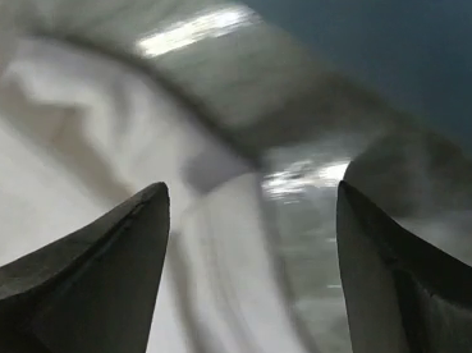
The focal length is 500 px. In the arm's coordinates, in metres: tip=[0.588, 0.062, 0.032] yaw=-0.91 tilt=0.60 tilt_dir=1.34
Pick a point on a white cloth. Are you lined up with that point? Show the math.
White cloth: at (60, 129)
Going straight down, the gripper lands at: (265, 178)
Error right in the picture ≈ -0.069 m
Error up in the picture ≈ 0.011 m
Picture right, in the arm's axes = (cos(yaw), sin(yaw)) = (cos(-0.91), sin(-0.91)) = (0.614, -0.790)
Picture up, in the arm's axes = (-sin(yaw), cos(yaw)) = (0.790, 0.614)
Move = error right × picture right + error up × picture up = -0.069 × (0.614, -0.790) + 0.011 × (0.790, 0.614) = (-0.034, 0.061) m
Target = tip + move = (0.588, 0.062) + (-0.034, 0.061) = (0.554, 0.123) m
Distance to move = √((-0.034)² + 0.061²) = 0.070 m
Lined up (within 0.02 m)? 0.070 ≥ 0.02, so no
